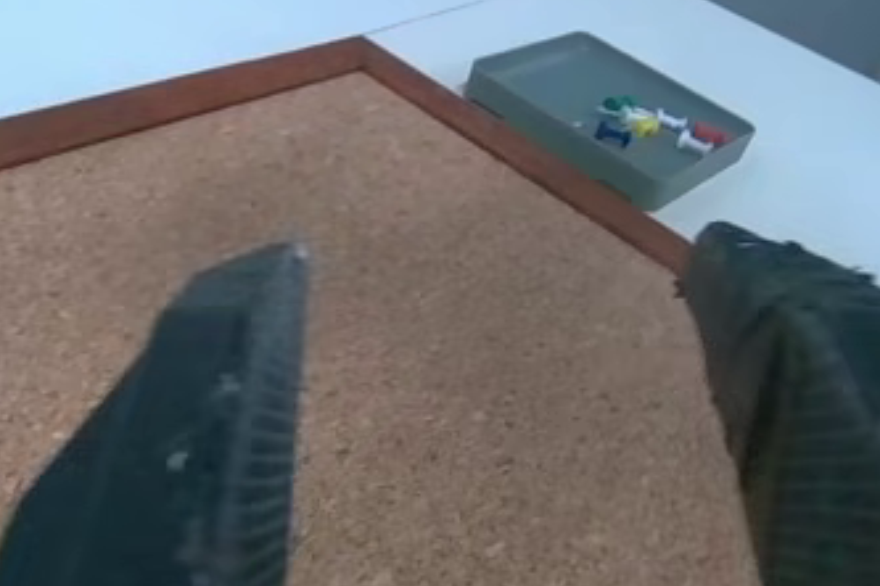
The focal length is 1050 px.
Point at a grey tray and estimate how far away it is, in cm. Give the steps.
Location: (545, 85)
Opposite edges: (497, 55), (712, 174)
Size in pixels = √((712 − 497)² + (174 − 55)²) = 246 px
Physical size ≈ 9.8 cm
Depth = focal length × physical size ÷ size in pixels = 1050 × 9.8 ÷ 246 = 41.8 cm
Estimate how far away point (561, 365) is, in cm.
26.3
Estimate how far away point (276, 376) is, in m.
0.08
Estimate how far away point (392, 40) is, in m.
0.43
